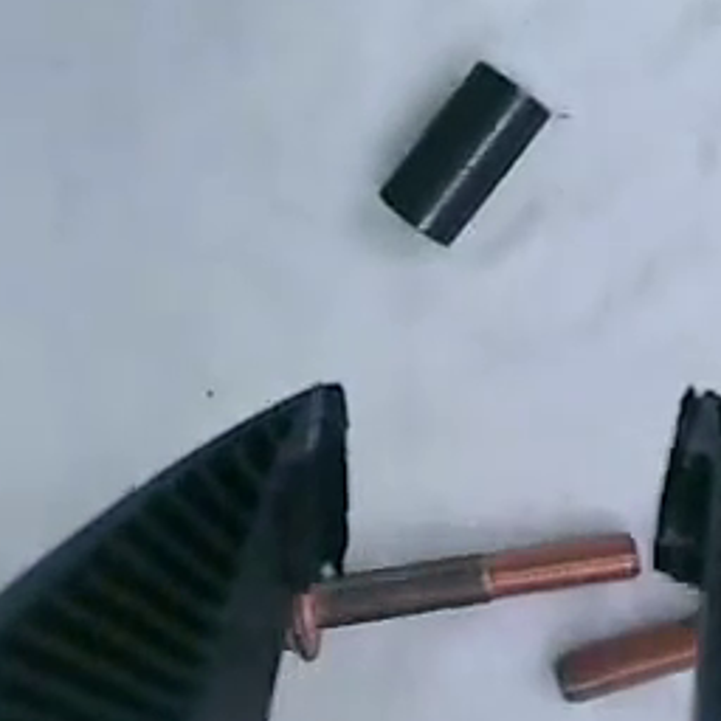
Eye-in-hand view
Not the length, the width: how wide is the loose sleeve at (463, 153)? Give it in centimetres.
About 1.8 cm.
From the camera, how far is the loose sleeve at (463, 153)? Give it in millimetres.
About 245 mm.
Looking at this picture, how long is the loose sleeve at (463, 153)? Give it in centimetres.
About 3.4 cm.
